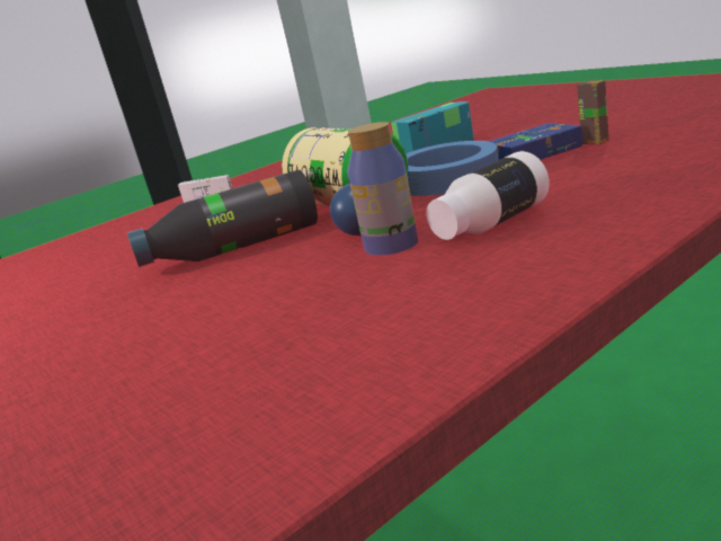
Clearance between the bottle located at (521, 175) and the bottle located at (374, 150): 1.4 cm
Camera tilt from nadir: 69 degrees
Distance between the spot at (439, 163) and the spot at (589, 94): 16.0 cm
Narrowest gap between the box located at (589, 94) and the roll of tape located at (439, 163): 9.4 cm
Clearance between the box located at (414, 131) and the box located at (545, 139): 9.2 cm
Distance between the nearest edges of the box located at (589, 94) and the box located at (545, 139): 0.6 cm
